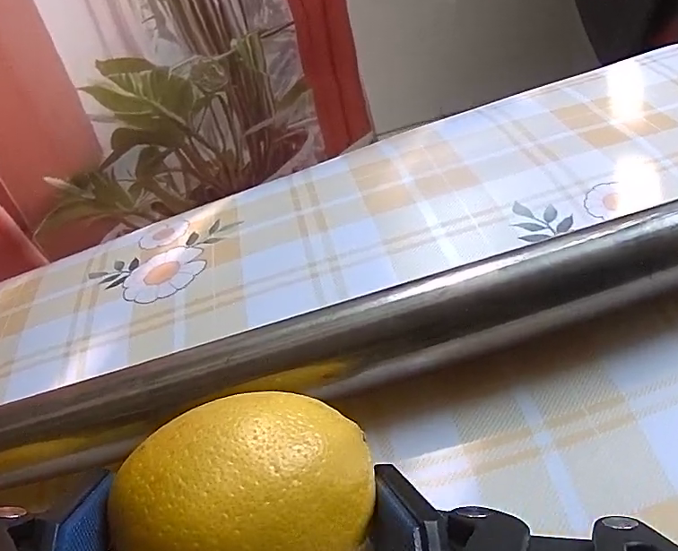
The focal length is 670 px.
larger camera distance the point at <626, 286> or the point at <109, 51> = The point at <109, 51>
lens-to-point at <613, 279> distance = 7.3 in
the point at <291, 448> camera distance = 4.7 in
more distant of the point at <343, 479> / the point at <616, 465> = The point at <616, 465>
measured distance the point at <382, 65> to the point at <616, 465> = 45.3 in
camera range to the point at <382, 65> = 48.1 in
spatial distance the point at <291, 448> to the point at <626, 286> = 4.7 in
